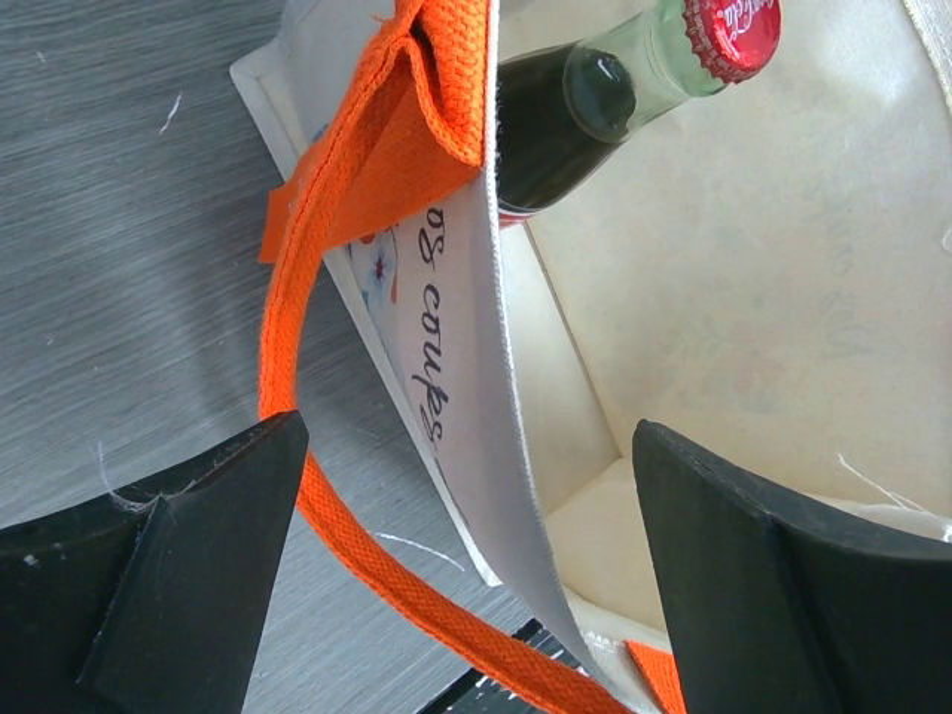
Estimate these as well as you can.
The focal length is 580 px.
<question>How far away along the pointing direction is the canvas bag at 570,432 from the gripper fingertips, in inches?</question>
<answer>5 in</answer>
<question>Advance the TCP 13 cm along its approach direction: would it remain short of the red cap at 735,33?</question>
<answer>No</answer>
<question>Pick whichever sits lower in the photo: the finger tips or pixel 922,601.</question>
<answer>Pixel 922,601</answer>
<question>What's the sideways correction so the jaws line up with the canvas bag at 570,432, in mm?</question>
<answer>Right: 66 mm</answer>
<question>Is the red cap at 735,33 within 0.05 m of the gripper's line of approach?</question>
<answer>No</answer>
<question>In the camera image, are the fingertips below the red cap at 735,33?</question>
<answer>Yes</answer>
